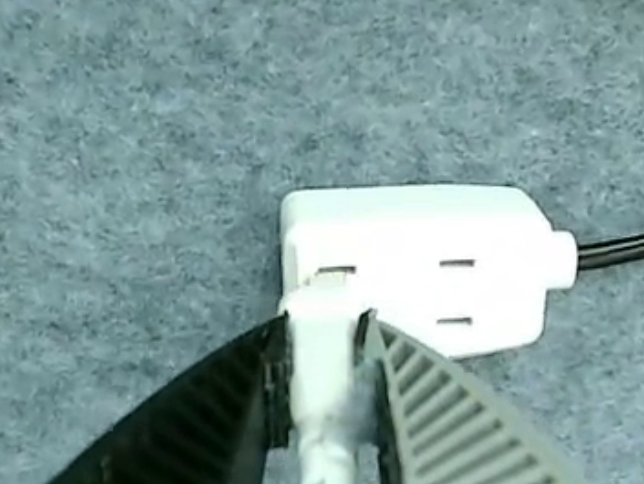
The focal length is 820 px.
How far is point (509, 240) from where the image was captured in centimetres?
15.1

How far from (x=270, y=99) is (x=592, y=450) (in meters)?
0.104

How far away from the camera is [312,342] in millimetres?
132

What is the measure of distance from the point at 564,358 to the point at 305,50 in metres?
0.085

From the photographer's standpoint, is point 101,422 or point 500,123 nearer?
point 500,123

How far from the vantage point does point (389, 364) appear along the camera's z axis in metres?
0.122

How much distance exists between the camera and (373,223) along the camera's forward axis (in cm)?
14.7

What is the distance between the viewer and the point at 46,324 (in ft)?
0.564

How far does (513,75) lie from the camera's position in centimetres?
15.5

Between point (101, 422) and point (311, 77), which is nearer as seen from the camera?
point (311, 77)

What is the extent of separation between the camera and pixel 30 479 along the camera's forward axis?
183 mm

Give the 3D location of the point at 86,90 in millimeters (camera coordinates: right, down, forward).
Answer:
(-44, -29, 156)

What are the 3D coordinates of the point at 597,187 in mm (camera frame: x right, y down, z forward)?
(55, -11, 162)

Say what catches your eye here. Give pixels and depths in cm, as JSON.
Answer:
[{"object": "outlet socket", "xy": [427, 269], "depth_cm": 15.1}]

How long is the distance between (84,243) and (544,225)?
9.0 centimetres

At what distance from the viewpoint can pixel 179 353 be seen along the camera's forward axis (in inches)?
6.86

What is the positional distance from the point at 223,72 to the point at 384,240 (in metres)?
0.044
